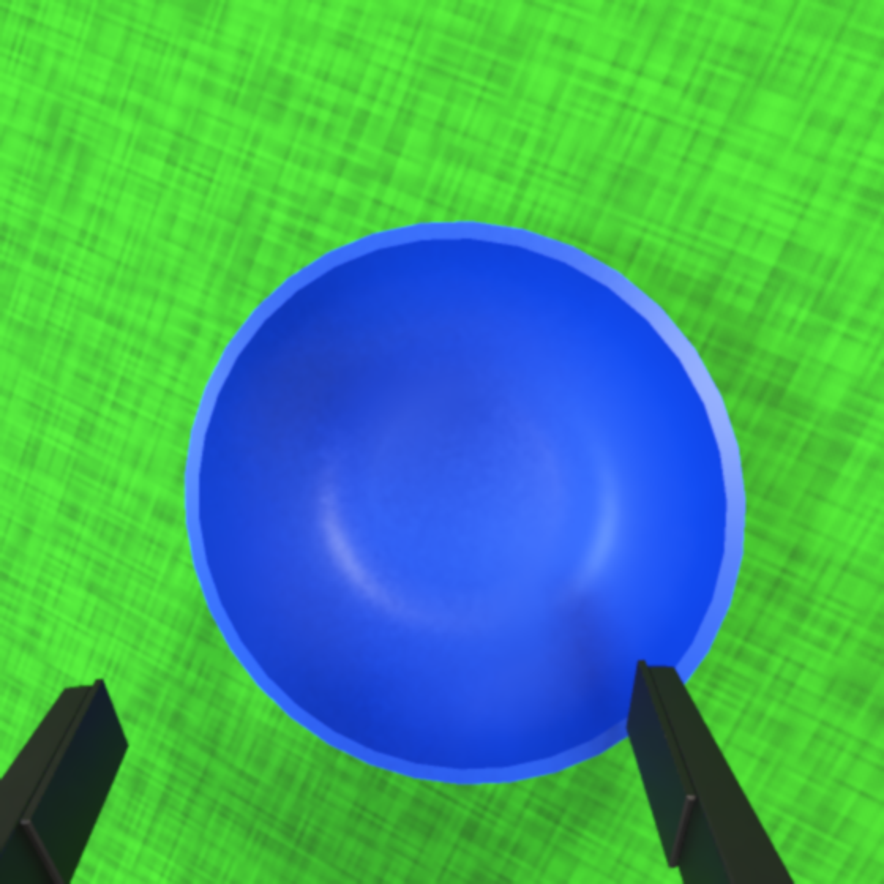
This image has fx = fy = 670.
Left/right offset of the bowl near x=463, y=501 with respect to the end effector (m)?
Around 0.016 meters to the right.
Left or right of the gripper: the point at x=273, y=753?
left
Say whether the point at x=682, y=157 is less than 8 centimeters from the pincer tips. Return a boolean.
false
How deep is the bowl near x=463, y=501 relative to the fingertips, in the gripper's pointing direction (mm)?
55 millimeters more.
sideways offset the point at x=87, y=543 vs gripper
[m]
0.080 meters to the left, roughly.
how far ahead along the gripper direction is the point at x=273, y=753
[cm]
Estimated 4.1 centimeters.
